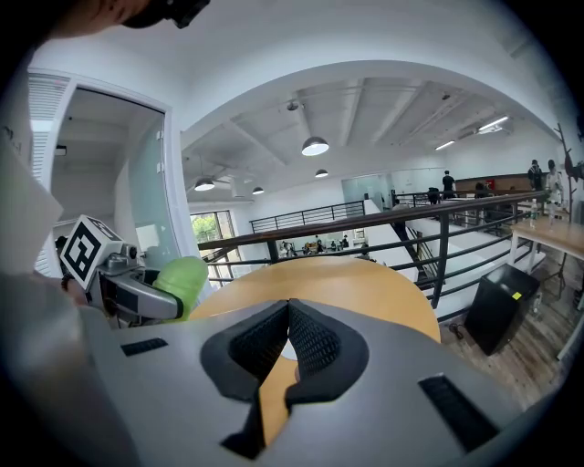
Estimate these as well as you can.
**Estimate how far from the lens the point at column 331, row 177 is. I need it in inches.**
236.1 inches.

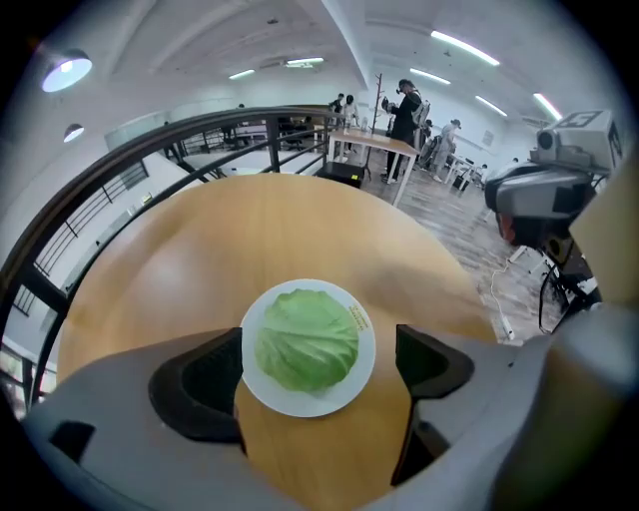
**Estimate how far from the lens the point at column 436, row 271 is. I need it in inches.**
9.2 inches.

